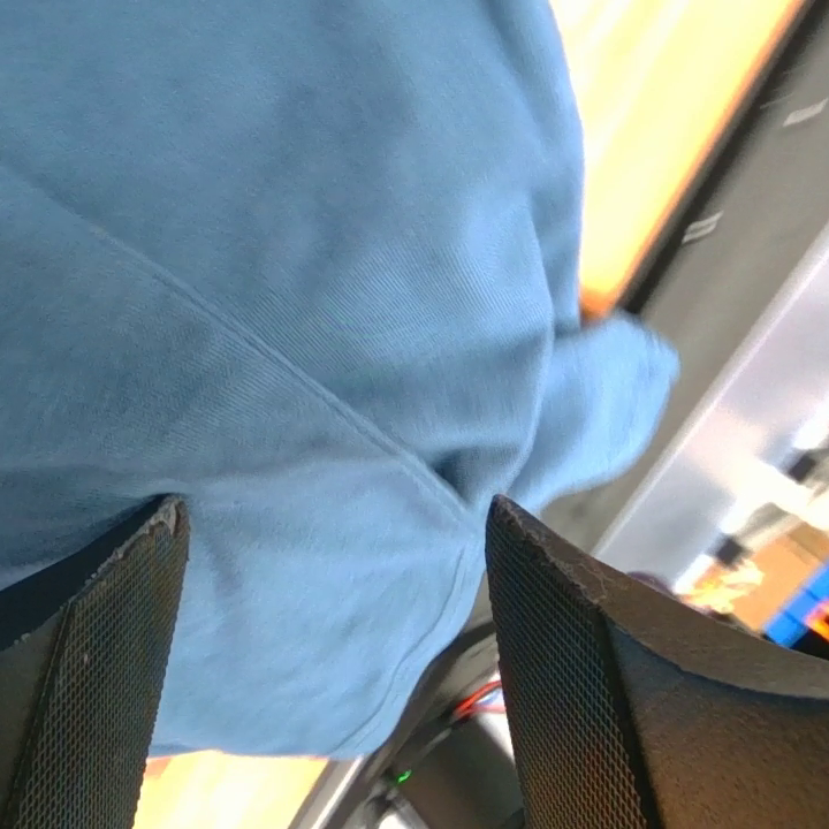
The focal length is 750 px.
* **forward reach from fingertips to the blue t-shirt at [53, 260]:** 5 mm.
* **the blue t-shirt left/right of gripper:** Left.
